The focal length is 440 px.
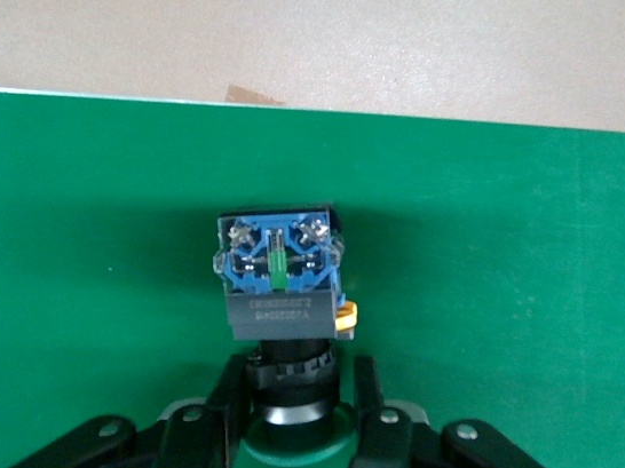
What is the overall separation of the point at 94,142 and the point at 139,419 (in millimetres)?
102

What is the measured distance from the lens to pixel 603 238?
0.144 m

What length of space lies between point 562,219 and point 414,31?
11.4cm

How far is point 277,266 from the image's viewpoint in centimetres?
13.1

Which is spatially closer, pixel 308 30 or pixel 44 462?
pixel 44 462

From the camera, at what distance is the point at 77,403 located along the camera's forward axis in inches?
6.73

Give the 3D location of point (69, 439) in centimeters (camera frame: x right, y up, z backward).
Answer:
(-5.9, -5.0, -11.0)

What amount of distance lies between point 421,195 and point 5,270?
15.1cm

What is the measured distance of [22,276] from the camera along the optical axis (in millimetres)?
164

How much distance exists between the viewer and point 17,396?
17.3 centimetres

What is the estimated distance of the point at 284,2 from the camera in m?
0.207

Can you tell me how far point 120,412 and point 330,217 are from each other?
110mm

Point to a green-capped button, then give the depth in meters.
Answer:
(279, 271), 0.131 meters

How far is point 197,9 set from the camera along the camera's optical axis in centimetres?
21.2

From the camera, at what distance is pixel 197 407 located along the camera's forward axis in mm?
124

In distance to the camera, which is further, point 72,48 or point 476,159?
point 72,48

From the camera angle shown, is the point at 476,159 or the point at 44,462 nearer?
the point at 44,462

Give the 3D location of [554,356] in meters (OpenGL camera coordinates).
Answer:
(0.085, -0.043, -0.152)
